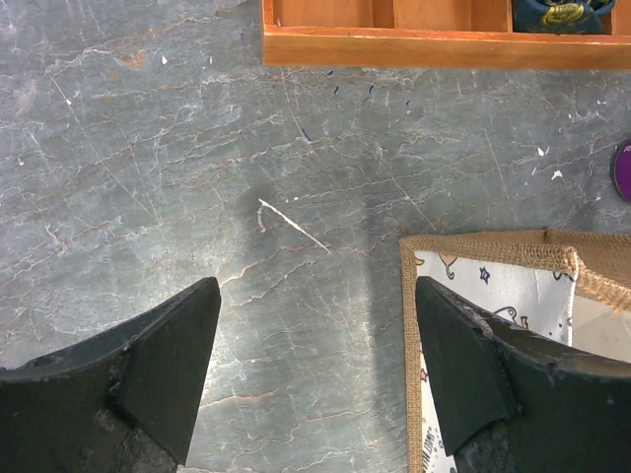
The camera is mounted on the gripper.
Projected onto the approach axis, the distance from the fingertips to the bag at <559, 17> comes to 19.0 cm.
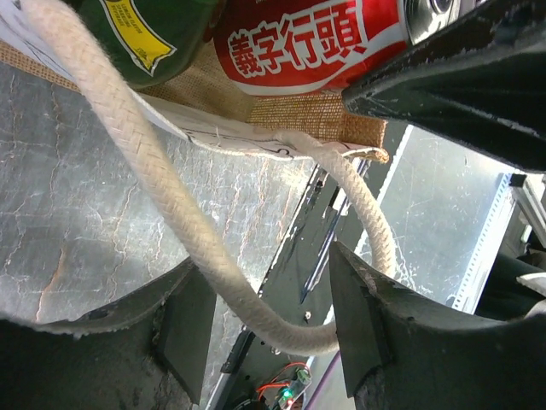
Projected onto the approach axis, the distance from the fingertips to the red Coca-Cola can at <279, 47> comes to 6.2 cm.
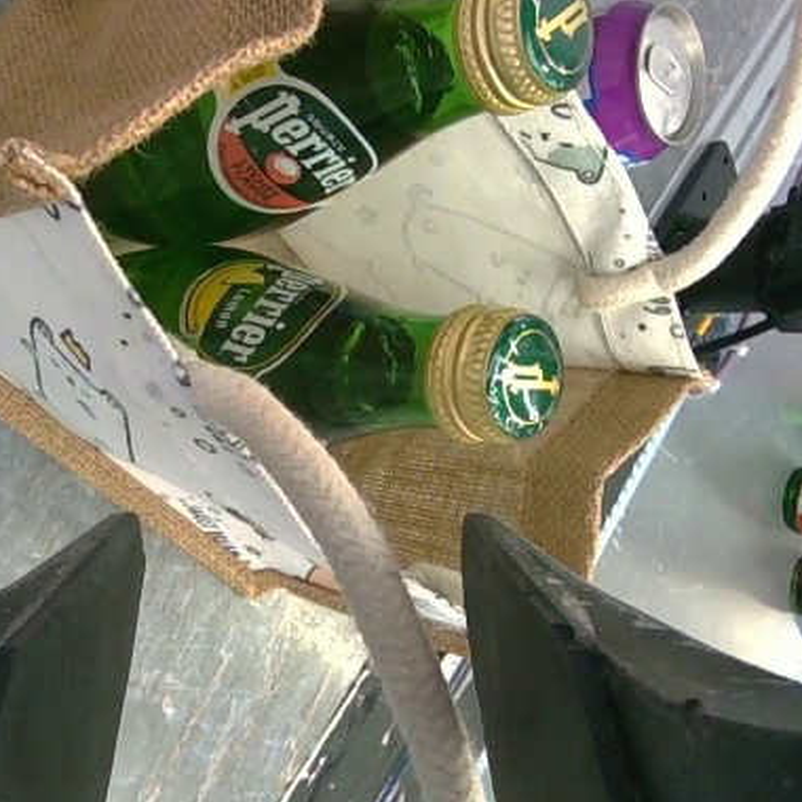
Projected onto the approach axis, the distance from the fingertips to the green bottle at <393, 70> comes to 9.1 cm.
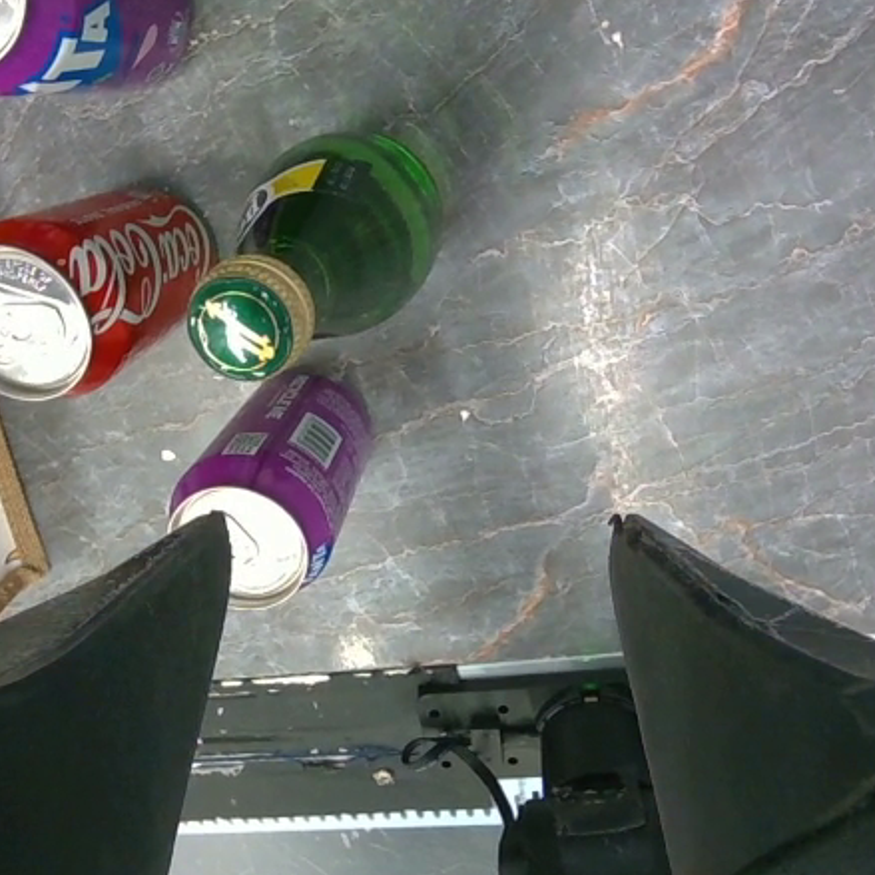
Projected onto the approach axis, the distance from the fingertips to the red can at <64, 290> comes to 12.1 cm.
